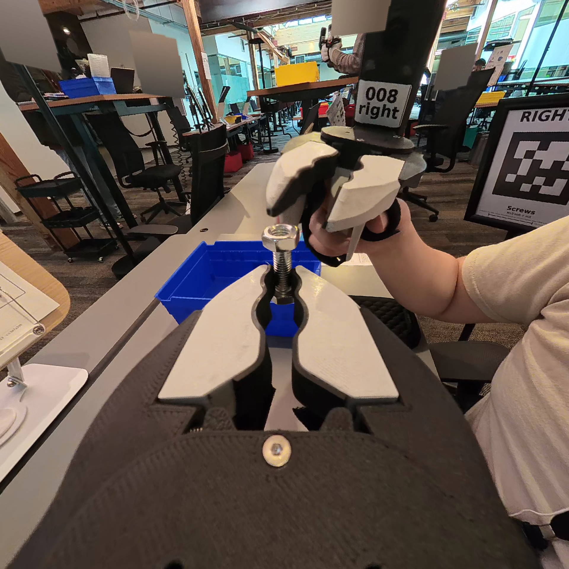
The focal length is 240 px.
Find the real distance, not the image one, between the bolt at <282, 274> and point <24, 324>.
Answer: About 41.9 centimeters
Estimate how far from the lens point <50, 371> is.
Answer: About 44.4 centimeters
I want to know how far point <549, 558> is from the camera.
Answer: About 21.6 centimeters
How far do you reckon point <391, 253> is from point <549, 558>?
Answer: About 31.7 centimeters
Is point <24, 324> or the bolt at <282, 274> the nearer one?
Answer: The bolt at <282, 274>
